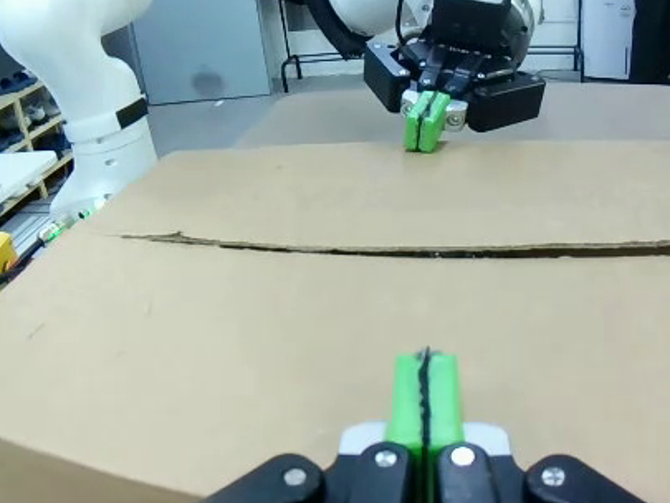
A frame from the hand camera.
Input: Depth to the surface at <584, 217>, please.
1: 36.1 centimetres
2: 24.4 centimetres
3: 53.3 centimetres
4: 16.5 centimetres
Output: 2: 24.4 centimetres
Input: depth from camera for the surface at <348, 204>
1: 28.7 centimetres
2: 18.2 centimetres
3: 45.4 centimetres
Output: 1: 28.7 centimetres
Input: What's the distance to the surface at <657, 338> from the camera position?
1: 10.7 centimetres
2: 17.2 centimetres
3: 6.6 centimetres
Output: 2: 17.2 centimetres
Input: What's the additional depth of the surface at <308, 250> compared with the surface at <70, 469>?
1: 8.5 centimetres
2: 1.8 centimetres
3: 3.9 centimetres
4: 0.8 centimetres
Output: 1: 8.5 centimetres
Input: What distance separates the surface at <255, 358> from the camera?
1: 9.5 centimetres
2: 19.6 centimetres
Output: 2: 19.6 centimetres
